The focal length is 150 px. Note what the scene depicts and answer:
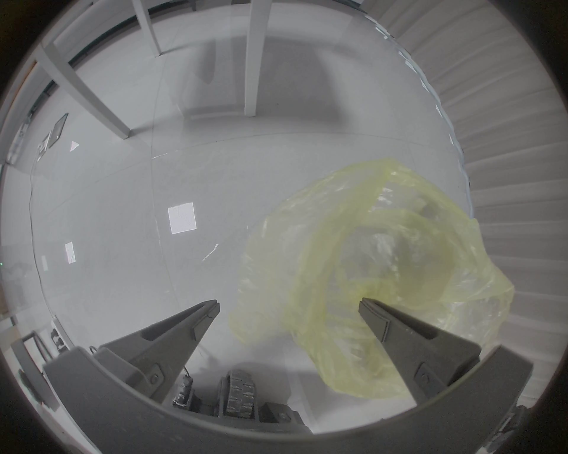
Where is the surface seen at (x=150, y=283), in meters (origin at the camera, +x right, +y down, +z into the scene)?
(-0.293, 0.123, 0.260)

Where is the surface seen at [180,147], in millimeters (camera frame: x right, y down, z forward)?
(-229, -178, 277)

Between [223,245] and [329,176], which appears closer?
[223,245]

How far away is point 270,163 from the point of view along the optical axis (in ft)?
1.05

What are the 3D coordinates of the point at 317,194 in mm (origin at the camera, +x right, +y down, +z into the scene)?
(78, -75, 343)

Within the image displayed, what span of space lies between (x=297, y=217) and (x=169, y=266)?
0.30 metres

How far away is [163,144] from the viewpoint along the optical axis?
26.7 cm

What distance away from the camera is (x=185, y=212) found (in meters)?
0.28

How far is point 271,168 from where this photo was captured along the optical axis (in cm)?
32.1

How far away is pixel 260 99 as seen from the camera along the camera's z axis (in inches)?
12.44

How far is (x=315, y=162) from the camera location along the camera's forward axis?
344mm

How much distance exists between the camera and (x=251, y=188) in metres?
0.31

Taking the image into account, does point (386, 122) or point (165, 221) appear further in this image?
point (386, 122)

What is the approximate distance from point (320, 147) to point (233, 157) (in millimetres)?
210

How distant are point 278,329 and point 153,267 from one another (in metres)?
0.32

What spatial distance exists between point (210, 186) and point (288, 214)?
0.17 metres

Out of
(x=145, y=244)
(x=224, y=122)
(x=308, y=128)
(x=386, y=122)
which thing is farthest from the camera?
(x=386, y=122)

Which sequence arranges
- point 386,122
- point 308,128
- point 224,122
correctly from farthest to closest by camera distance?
point 386,122
point 308,128
point 224,122

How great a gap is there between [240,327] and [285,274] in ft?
0.53

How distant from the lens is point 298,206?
334mm

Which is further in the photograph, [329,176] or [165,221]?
[329,176]

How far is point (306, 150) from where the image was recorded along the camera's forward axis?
0.34 meters

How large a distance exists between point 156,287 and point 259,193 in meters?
0.31
